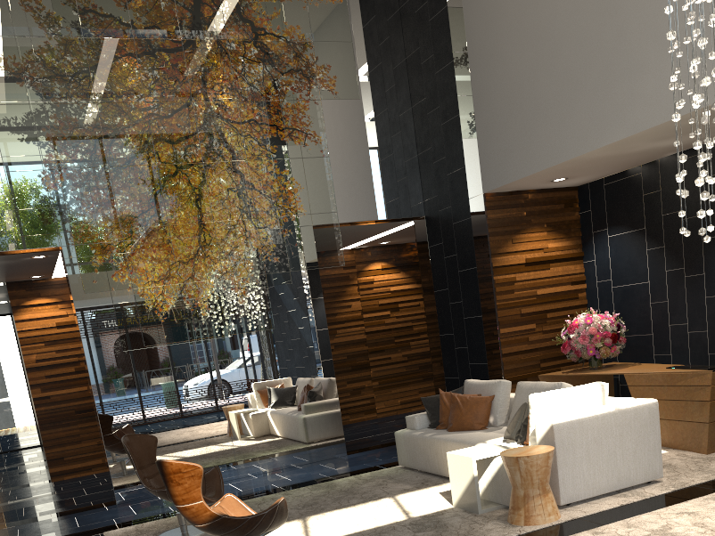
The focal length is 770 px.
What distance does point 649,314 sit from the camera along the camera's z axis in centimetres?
847

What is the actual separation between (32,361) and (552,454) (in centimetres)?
813

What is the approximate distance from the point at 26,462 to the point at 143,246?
7.82 metres

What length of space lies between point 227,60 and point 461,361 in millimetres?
4203

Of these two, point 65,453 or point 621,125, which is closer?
point 621,125

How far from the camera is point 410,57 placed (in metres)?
10.3

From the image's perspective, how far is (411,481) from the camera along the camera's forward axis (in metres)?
7.28

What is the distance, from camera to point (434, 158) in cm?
991

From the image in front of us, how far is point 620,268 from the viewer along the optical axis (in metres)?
8.86

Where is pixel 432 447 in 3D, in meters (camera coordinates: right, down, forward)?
(0.73, 1.70, 7.29)

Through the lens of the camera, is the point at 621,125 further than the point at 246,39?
No

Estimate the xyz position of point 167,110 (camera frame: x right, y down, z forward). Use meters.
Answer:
(-1.83, -1.45, 8.18)

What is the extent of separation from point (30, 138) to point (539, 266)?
5408 mm

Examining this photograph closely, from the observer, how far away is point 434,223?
1003 cm

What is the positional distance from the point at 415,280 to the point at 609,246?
475 centimetres

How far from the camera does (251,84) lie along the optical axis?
855cm

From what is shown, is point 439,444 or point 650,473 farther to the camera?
point 439,444

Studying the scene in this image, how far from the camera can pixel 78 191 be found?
774cm

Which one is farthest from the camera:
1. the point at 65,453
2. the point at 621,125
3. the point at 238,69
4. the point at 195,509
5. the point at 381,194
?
the point at 65,453

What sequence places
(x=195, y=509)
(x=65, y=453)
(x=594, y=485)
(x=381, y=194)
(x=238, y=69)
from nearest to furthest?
(x=195, y=509) < (x=594, y=485) < (x=238, y=69) < (x=381, y=194) < (x=65, y=453)

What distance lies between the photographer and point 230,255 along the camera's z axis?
823cm

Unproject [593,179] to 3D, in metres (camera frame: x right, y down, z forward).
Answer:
(2.65, -0.96, 9.12)

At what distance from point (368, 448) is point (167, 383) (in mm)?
2709
